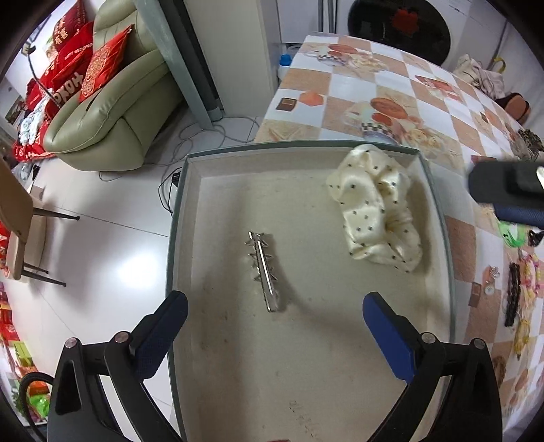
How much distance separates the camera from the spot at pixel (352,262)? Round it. 16 centimeters
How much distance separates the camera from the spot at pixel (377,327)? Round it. 9 centimeters
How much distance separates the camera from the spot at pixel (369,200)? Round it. 12 centimeters
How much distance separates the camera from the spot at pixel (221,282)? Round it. 16 centimeters
